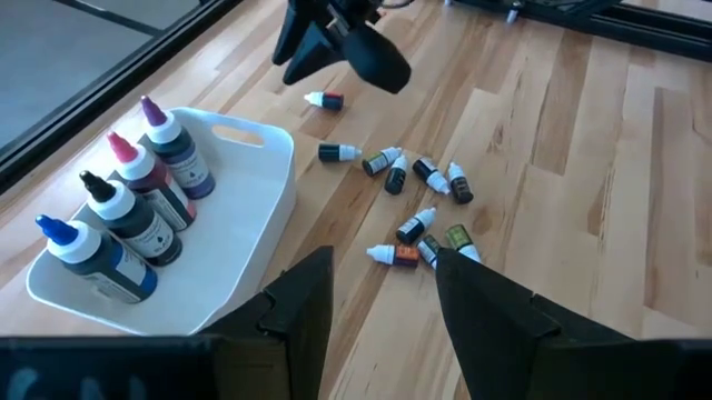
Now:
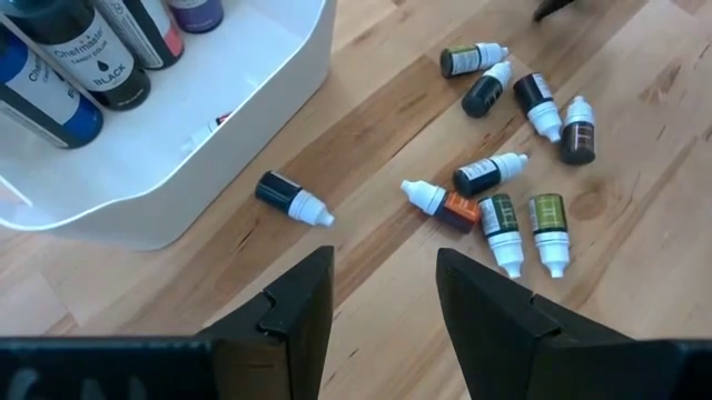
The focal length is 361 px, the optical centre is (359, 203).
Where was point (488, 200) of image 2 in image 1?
[421, 242]
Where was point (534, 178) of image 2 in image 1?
[444, 219]
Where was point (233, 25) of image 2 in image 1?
[224, 185]
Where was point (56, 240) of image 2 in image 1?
hidden
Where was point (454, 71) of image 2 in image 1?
[373, 171]
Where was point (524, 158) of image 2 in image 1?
[433, 209]
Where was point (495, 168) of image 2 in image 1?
[418, 221]
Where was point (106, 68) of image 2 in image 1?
[161, 240]
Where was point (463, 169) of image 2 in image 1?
[400, 228]
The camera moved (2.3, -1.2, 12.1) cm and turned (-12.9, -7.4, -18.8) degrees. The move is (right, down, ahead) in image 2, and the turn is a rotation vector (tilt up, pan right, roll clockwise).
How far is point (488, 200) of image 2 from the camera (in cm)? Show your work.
In image 1: (421, 242)
Lens distortion: small
Without the rotation = (421, 242) rotated by (12.9, 7.4, 18.8) degrees = (466, 188)
Disparity in x = 466 - 488 = -22 px
Pixels from centre = 466 - 359 = 107 px
Depth = (focal length * move right - pixels from centre * move ahead) / disparity = (361 * 2.3 - 107 * 12.1) / (-22) = (830.3 - 1294.7) / (-22) = -464.4 / (-22) = 21.1 cm
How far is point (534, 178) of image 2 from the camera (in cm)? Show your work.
In image 1: (444, 219)
Lens distortion: small
Without the rotation = (444, 219) rotated by (12.9, 7.4, 18.8) degrees = (498, 173)
Disparity in x = 498 - 534 = -36 px
Pixels from centre = 498 - 359 = 139 px
Depth = (focal length * move right - pixels from centre * move ahead) / disparity = (361 * 2.3 - 139 * 12.1) / (-36) = (830.3 - 1681.9) / (-36) = -851.6 / (-36) = 23.7 cm
